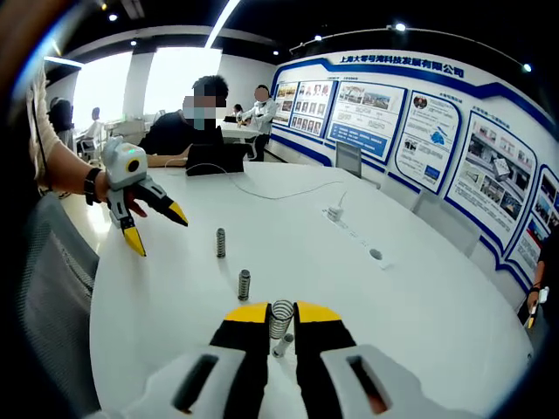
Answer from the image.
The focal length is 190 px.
I want the one farther from the camera, the spring at x=281, y=317 or the pin at x=281, y=345.
=> pin
Let me know the depth of the surface at x=255, y=64. I need it in mm. Just the number.
=> 3502
Which sits closer to the camera, the surface at x=132, y=146 or the surface at x=152, y=156, in this frame?
=> surface at x=132, y=146
Is the surface at x=338, y=236 less than 600 millimetres from the camera?
=> Yes.
The surface at x=366, y=216 closer than 1000 millimetres to the lens?
=> Yes.
